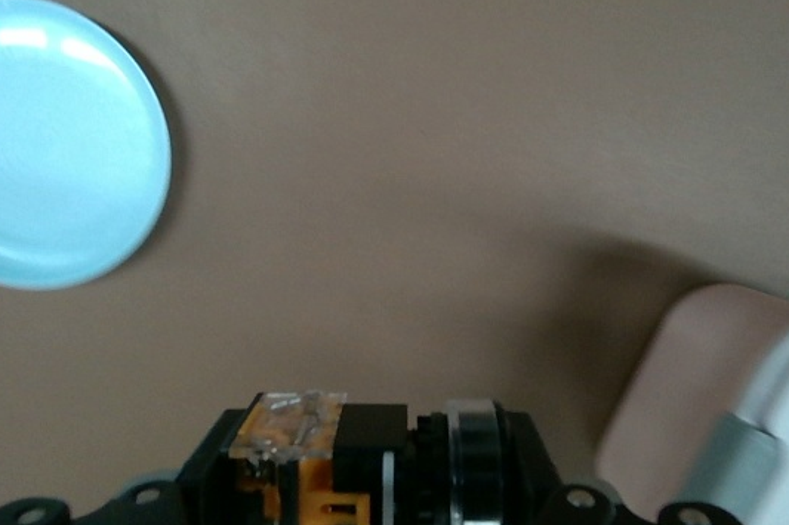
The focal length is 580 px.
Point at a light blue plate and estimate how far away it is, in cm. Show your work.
Pixel: (54, 141)
Edge pixels: (51, 2), (51, 287)
Span in the image = 287 − 2 = 285 px
Actual span ≈ 18.5 cm
Distance from the camera = focal length × actual span / span in the image = 580 × 18.5 / 285 = 37.6 cm
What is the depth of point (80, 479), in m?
0.43
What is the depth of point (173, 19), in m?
0.37
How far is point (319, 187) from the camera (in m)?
0.40
